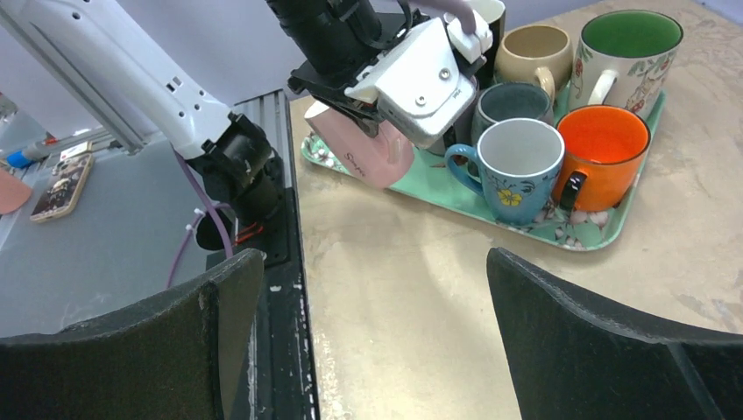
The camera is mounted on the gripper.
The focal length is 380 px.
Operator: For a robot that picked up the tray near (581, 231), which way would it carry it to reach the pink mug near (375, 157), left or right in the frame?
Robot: Left
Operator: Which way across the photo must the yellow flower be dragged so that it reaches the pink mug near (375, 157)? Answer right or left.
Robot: Left
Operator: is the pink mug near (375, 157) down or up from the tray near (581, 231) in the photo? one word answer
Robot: Up
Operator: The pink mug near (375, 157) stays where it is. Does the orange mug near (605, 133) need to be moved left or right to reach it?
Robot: Left
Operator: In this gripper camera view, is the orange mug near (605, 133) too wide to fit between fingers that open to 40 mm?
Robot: Yes
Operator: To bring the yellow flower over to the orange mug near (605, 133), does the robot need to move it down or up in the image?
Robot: Up
